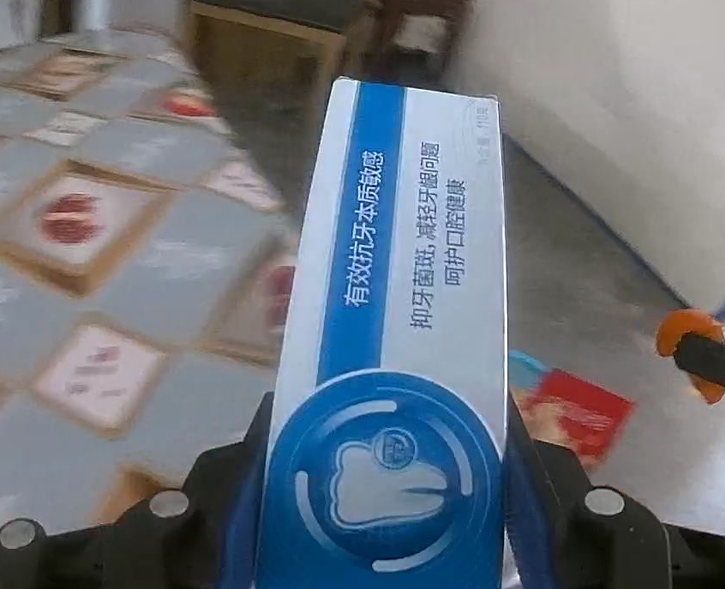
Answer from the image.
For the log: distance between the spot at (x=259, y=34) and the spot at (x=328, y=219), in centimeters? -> 160 cm
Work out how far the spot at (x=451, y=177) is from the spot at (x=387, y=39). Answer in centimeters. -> 145 cm
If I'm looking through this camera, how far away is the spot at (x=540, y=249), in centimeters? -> 131 cm
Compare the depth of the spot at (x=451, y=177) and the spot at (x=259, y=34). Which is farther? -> The spot at (x=259, y=34)
